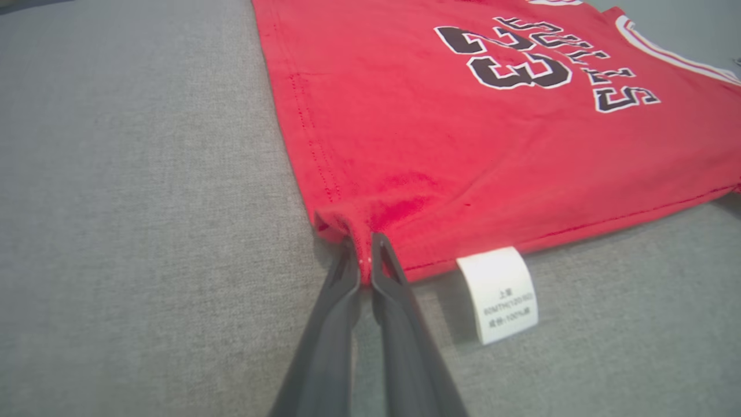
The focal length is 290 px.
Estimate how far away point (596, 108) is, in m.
0.20
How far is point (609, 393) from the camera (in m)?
0.12
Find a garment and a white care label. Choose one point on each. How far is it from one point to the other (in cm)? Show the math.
Garment: at (498, 125), depth: about 17.9 cm
White care label: at (495, 270), depth: about 10.4 cm
Difference across the image: about 8.0 cm
Depth difference = 17.9 - 10.4 = 7.5 cm
Total distance = sqrt(difference across the image^2 + depth difference^2) = sqrt(8.0^2 + 7.5^2) = 11.0 cm
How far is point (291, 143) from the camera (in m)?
0.15
